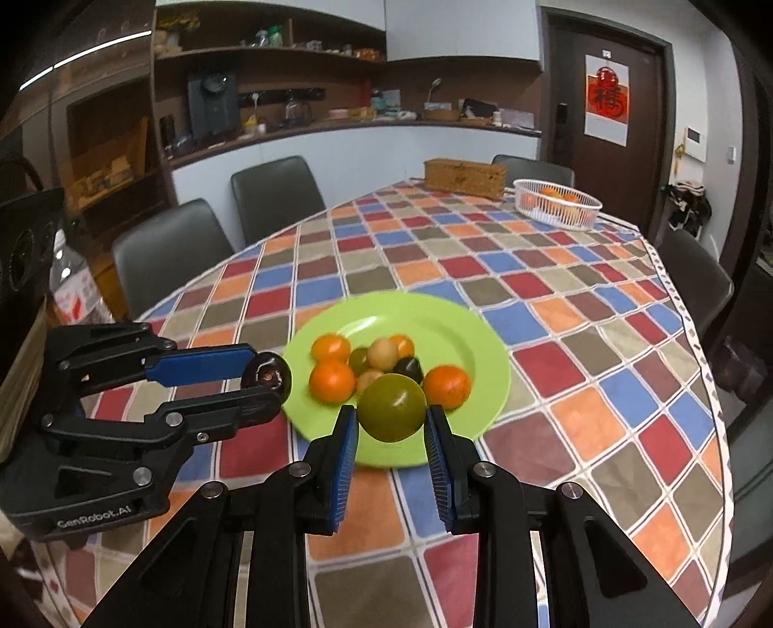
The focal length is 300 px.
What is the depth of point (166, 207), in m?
0.797
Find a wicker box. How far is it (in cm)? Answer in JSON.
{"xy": [444, 175], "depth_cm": 82.9}
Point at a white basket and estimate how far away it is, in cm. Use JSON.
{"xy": [556, 212], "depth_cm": 62.3}
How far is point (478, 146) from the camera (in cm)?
154.8
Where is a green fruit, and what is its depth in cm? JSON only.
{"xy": [393, 406], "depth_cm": 11.4}
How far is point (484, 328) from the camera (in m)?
0.307
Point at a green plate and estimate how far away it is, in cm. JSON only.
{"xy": [447, 334], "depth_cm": 31.8}
